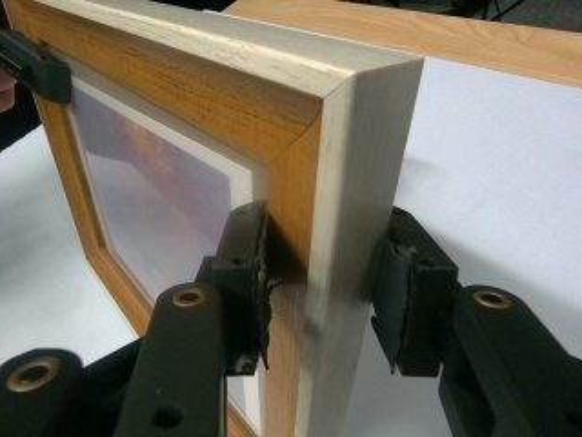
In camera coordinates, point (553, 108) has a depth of 0.288 m.
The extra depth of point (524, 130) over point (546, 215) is 0.044 m.
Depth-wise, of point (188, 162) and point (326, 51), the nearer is point (326, 51).
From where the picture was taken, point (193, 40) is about 0.089 m away.
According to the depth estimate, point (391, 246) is 0.086 m from the camera.
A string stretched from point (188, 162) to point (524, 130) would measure 0.250 m.
